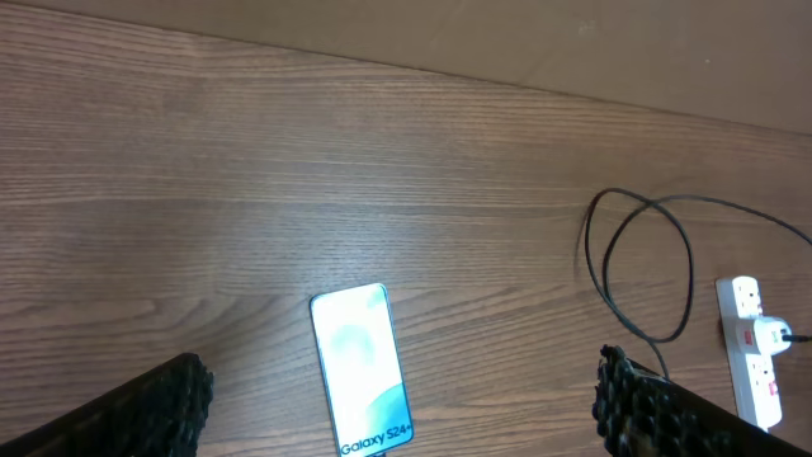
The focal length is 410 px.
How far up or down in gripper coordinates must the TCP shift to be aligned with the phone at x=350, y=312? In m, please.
The gripper's vertical error to the phone at x=350, y=312, expressed in its own frame, is 0.178 m down.
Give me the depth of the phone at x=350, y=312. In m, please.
Relative to the camera, the phone at x=350, y=312 sits at a depth of 0.402 m.
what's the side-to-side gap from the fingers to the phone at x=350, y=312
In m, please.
The TCP must translate sideways to align with the phone at x=350, y=312, by 0.055 m left.
